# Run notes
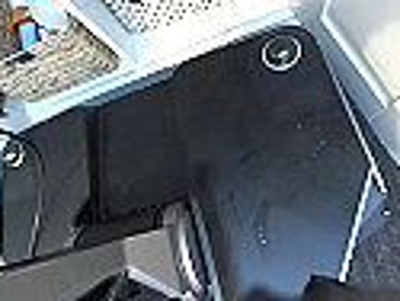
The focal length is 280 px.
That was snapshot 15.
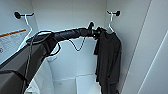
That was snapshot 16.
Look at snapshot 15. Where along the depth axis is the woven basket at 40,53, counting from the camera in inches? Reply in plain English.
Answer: Maybe 22.6 in.
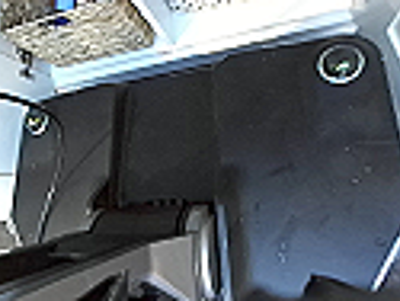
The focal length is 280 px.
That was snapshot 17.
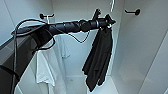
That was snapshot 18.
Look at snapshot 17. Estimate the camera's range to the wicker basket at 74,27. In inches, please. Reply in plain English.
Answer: Its depth is about 22.9 in.
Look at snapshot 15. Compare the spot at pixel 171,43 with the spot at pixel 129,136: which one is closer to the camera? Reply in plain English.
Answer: The spot at pixel 129,136 is nearer the lens.
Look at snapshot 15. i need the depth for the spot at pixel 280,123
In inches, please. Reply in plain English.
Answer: 16.3 in, roughly.
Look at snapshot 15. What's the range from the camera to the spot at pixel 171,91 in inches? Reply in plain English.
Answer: Depth: 20.7 in.
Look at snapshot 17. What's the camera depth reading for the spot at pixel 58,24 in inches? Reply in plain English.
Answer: The camera is 22.4 in from the spot at pixel 58,24.
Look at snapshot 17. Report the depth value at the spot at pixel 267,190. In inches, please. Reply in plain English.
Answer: Looks like 15.5 in.
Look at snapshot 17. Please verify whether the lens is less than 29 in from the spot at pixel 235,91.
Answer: Yes.
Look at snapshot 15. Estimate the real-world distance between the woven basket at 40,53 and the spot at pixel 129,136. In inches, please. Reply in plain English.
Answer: Straight line: 11.3 in.
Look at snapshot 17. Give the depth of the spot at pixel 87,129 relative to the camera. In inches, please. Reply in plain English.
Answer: The camera is 19.7 in from the spot at pixel 87,129.
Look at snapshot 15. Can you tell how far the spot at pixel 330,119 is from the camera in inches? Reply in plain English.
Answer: I'd say 15.6 in.
